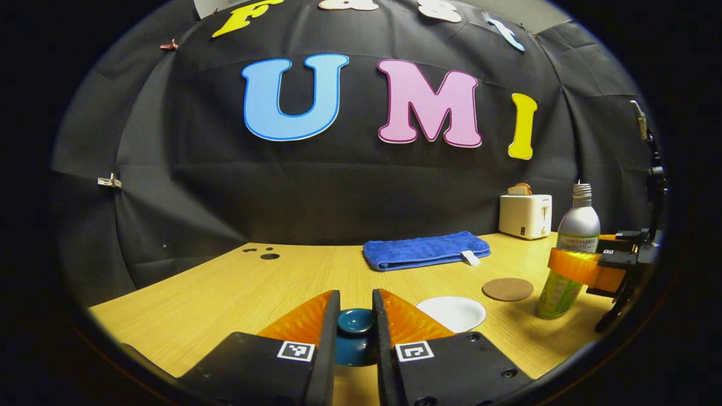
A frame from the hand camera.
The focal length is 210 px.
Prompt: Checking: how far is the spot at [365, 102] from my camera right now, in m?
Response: 0.538

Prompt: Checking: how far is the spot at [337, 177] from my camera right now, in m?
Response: 0.601

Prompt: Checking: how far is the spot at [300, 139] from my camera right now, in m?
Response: 0.548

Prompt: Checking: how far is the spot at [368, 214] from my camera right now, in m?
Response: 0.650

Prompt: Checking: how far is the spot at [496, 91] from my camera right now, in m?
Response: 0.539

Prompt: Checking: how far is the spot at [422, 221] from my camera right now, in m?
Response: 0.679

